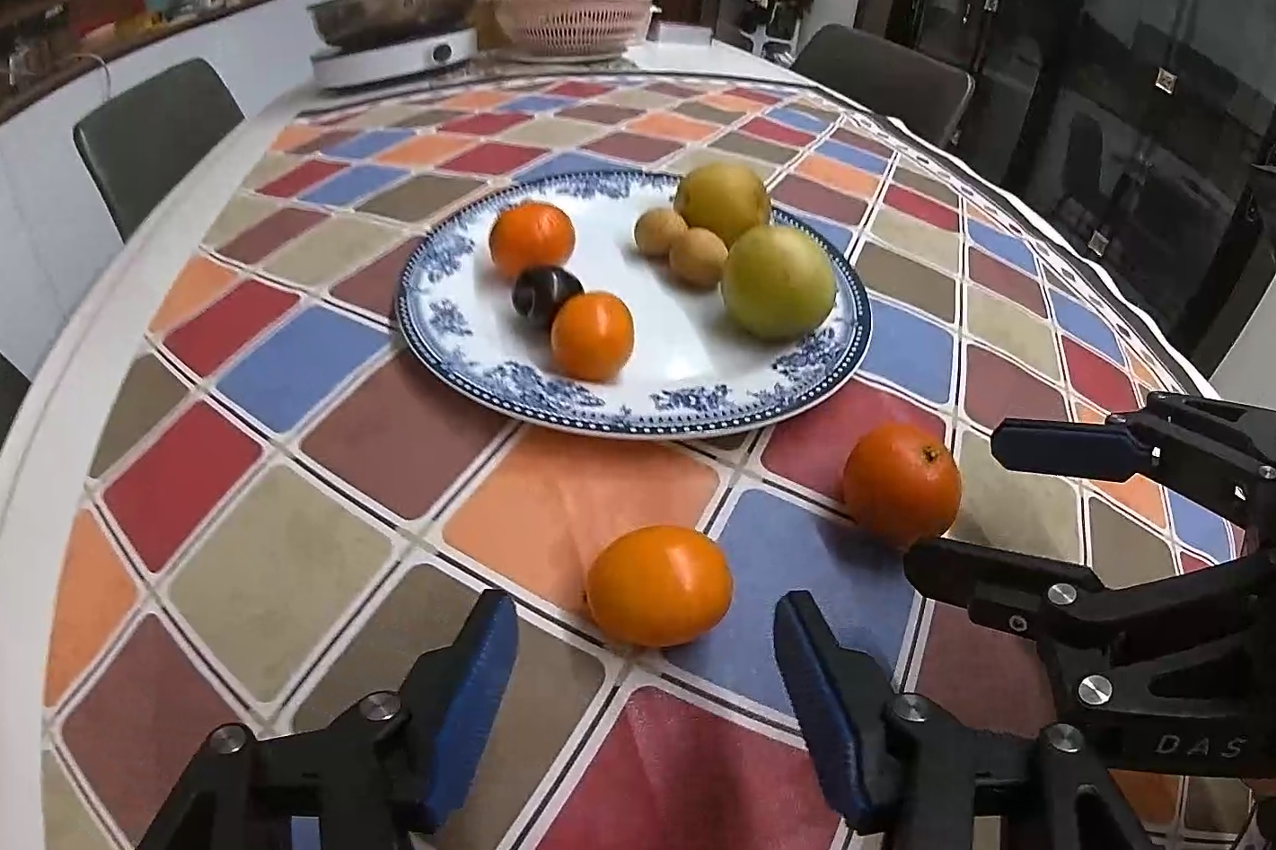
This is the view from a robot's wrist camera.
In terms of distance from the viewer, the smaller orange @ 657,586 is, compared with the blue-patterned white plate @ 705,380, closer.
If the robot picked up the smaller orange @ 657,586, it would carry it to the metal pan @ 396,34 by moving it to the left in the frame.
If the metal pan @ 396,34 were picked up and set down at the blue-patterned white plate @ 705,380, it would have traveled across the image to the right.
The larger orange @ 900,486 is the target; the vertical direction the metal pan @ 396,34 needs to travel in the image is down.
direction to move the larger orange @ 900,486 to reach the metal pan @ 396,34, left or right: left
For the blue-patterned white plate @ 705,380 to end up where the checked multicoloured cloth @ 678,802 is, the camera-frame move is 0.014 m to the left, 0.116 m down and 0.087 m back.
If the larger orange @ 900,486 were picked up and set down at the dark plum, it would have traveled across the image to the left.
